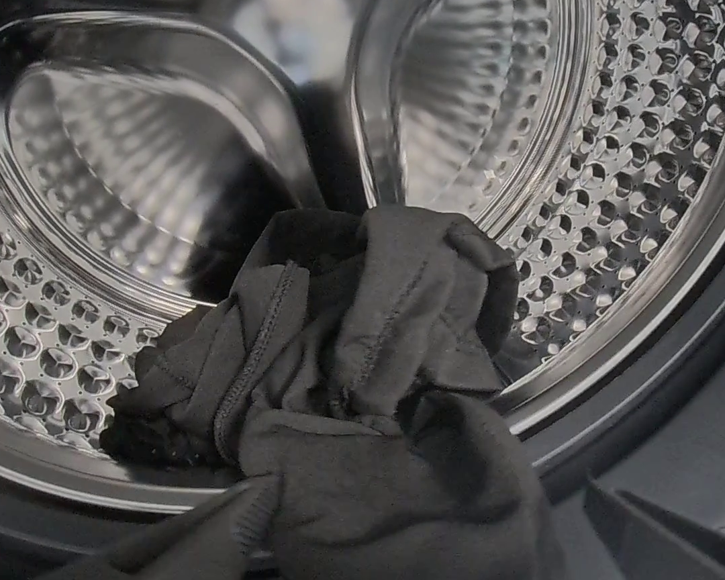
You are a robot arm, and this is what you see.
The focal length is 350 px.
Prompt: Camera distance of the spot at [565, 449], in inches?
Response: 3.8 inches.

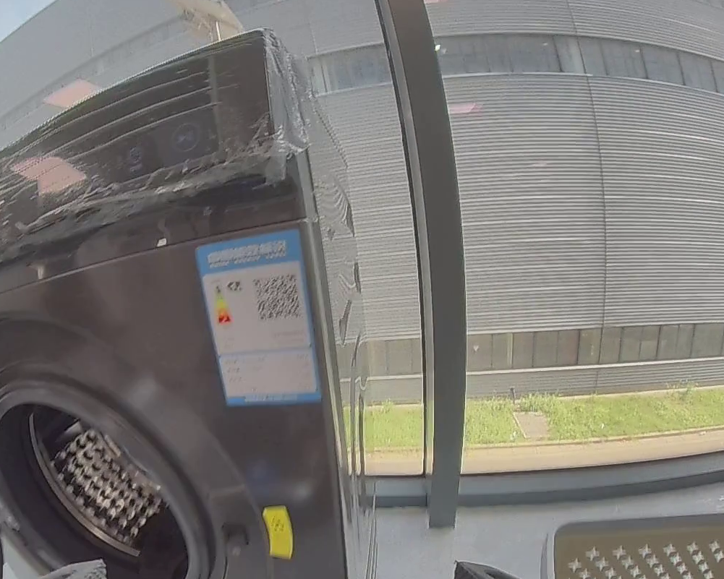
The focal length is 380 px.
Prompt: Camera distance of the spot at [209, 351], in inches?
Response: 9.3 inches.

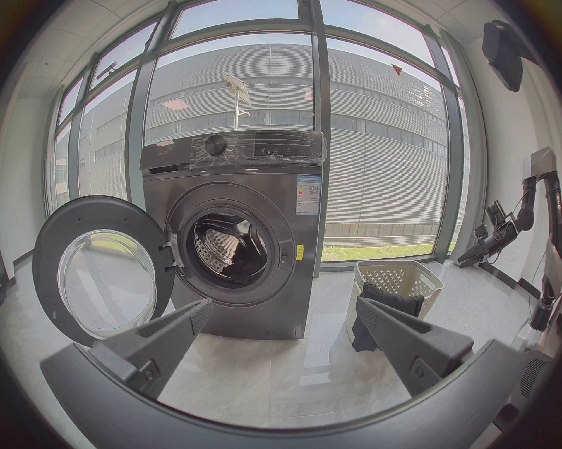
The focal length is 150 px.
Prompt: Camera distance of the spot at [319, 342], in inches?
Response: 23.5 inches.

